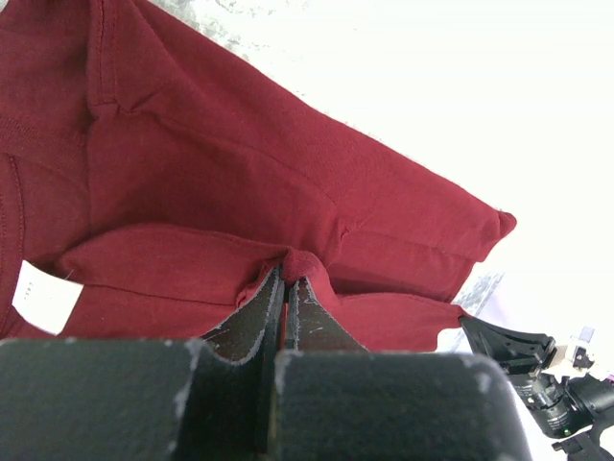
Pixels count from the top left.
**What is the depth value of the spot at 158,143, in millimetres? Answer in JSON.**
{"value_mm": 208}

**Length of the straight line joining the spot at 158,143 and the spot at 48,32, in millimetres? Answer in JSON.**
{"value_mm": 68}

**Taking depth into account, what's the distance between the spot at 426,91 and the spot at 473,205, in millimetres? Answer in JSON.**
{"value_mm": 199}

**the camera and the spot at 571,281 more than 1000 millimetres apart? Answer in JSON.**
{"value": false}

